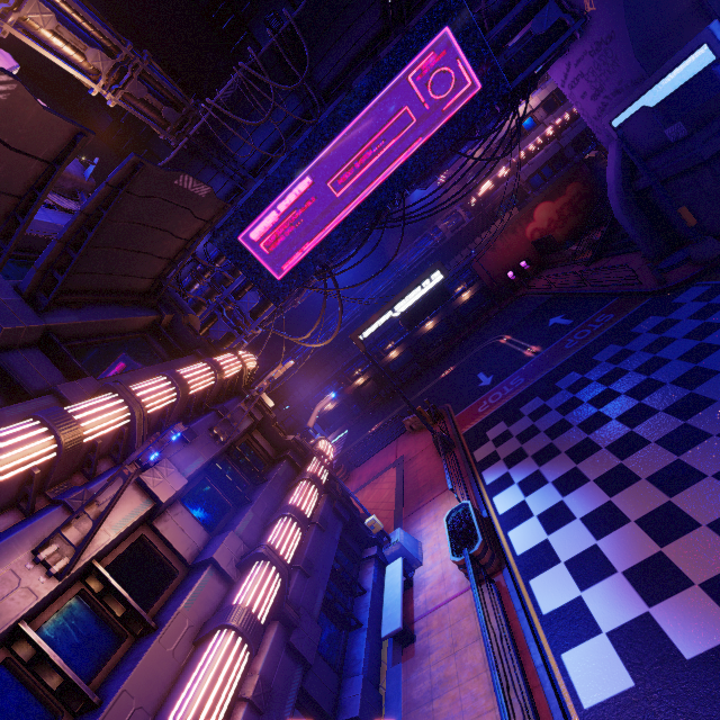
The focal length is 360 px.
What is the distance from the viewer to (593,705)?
5.97 meters

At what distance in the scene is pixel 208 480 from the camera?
978 cm

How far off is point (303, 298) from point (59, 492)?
51.4 ft

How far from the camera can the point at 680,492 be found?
7914 millimetres

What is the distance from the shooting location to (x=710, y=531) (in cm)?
688

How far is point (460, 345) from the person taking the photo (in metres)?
34.7

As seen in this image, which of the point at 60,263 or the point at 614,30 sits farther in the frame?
the point at 614,30

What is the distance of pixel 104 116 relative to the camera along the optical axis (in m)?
60.3

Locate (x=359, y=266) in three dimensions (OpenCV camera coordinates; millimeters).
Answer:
(-95, -15893, 60906)

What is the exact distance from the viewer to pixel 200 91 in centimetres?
5788

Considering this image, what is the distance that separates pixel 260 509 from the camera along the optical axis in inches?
383

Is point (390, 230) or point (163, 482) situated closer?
point (163, 482)

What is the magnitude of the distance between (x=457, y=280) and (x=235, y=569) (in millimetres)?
36191

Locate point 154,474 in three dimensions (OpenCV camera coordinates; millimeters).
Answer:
(-4389, 2441, 7695)

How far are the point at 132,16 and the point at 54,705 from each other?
256ft

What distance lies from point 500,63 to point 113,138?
71.7 meters

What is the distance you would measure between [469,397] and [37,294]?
19.7 meters

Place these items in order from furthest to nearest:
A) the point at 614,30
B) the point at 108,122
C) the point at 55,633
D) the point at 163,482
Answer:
the point at 108,122 → the point at 614,30 → the point at 163,482 → the point at 55,633

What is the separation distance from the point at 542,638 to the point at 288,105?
1836cm

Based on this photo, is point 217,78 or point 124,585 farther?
point 217,78

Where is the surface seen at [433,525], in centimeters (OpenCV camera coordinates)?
(266, 599, 1299)

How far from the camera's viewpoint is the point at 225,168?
14.7m

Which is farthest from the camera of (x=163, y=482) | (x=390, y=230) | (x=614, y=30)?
(x=390, y=230)
